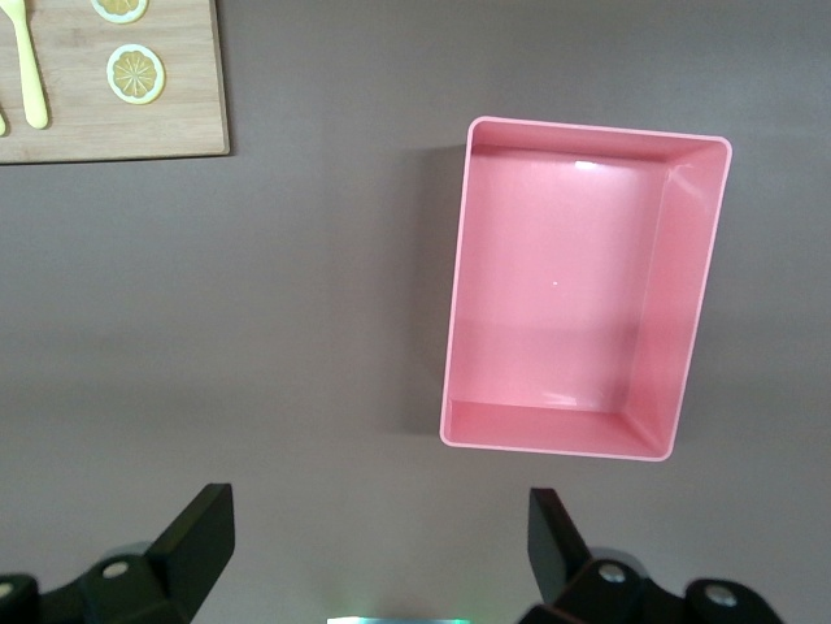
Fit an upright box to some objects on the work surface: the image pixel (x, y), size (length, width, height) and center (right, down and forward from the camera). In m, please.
pink plastic bin: [583, 258]; [0.325, 0.239, 0.090]; [0.162, -0.021, 0.535] m

